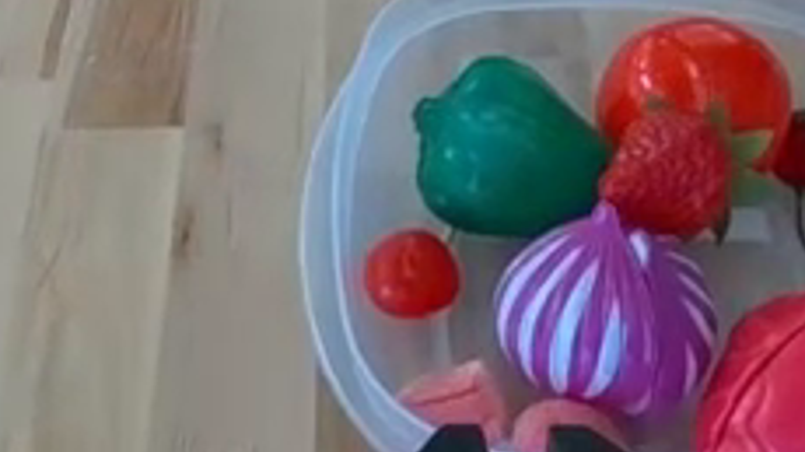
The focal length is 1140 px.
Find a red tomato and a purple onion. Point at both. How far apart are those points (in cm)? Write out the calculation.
Red tomato: pixel (411, 278), depth ≈ 31.7 cm
Purple onion: pixel (607, 317), depth ≈ 28.1 cm
Gap across the image ≈ 5.0 cm
Depth gap = 31.7 - 28.1 = 3.6 cm
Distance = sqrt(gap across the image^2 + depth gap^2) = sqrt(5.0^2 + 3.6^2) = 6.2 cm
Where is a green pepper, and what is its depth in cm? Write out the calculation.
Pixel: (512, 155)
Opposite edges: (442, 217), (561, 98)
Size in pixels = sqrt((561 - 442)^2 + (217 - 98)^2) = 168 px
Physical size ≈ 4.7 cm
Distance from the camera = focal length * physical size / size in pixels = 1140 * 4.7 / 168 = 31.9 cm
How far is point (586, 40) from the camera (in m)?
0.385
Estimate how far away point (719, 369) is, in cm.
28.3
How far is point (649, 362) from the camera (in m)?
0.280
